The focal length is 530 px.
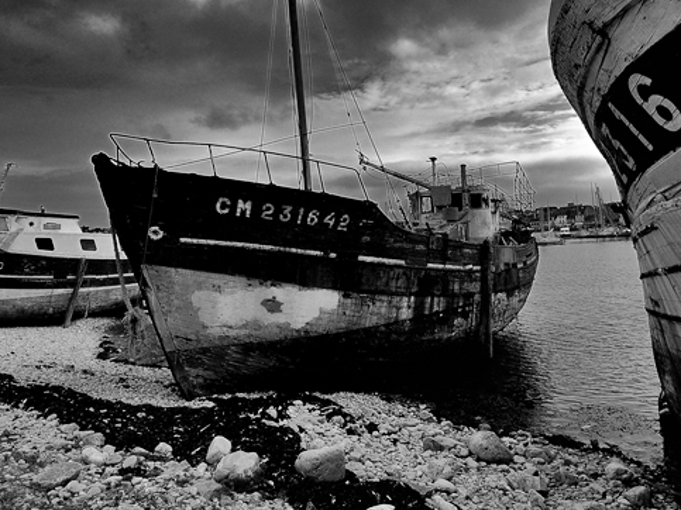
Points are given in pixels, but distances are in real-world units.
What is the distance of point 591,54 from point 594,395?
22.7 feet

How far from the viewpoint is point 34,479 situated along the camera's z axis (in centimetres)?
423

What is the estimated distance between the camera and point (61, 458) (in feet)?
15.5

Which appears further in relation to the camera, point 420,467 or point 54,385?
point 54,385

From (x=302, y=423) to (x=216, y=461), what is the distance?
146cm

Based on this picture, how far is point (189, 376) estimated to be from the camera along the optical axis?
281 inches

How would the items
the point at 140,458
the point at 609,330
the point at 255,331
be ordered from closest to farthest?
1. the point at 140,458
2. the point at 255,331
3. the point at 609,330

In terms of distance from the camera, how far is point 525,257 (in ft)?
47.1

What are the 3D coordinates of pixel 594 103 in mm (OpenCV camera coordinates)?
(1574, -954, 3284)

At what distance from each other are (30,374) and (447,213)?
30.0 ft

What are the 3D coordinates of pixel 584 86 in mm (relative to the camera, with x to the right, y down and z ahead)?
(1520, -1064, 3287)

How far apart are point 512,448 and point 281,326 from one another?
3.13 m

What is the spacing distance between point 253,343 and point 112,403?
1.88 m

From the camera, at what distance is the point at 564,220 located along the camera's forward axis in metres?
19.9

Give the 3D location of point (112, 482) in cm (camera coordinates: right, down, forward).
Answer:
(-181, 178, 426)

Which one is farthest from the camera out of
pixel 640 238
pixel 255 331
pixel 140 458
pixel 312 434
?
pixel 255 331

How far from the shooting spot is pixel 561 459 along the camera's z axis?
542cm

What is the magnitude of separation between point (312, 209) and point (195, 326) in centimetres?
219

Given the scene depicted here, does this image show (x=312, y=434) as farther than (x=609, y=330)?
No

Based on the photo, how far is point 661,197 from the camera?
2.93 m

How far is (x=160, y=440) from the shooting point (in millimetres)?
5230

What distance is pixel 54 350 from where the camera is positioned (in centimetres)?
1153

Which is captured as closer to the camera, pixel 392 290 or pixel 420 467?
pixel 420 467
